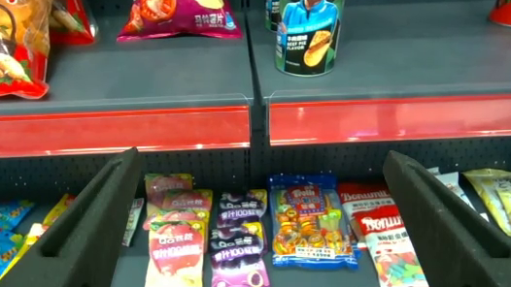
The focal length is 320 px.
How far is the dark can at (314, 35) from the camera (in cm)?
32.5
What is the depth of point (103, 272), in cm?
8.7
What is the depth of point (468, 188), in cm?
75.9
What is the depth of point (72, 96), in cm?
31.3
